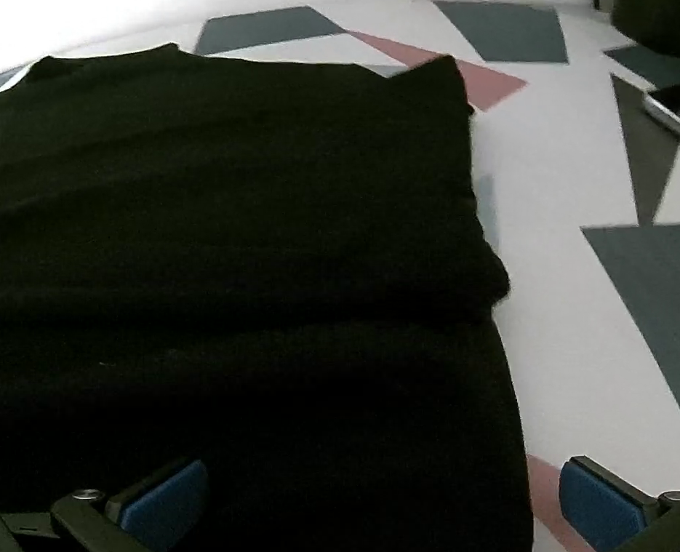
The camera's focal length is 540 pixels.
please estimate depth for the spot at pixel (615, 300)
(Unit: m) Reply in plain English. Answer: The range from the camera to the spot at pixel (615, 300) is 0.195 m.
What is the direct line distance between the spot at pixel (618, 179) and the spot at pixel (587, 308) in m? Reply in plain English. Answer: The 3D distance between the spot at pixel (618, 179) and the spot at pixel (587, 308) comes to 0.094 m.
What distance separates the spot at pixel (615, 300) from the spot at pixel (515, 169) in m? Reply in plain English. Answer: The distance from the spot at pixel (615, 300) to the spot at pixel (515, 169) is 0.085 m.
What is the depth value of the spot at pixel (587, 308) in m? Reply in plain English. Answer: In camera coordinates, the spot at pixel (587, 308) has a depth of 0.192 m.
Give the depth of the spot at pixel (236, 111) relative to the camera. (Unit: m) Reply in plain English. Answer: By my estimate, the spot at pixel (236, 111) is 0.274 m from the camera.
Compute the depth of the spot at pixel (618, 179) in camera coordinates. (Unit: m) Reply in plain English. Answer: The range from the camera to the spot at pixel (618, 179) is 0.246 m.
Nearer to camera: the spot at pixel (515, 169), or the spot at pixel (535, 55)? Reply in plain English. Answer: Of the spot at pixel (515, 169) and the spot at pixel (535, 55), nearest the camera position is the spot at pixel (515, 169).
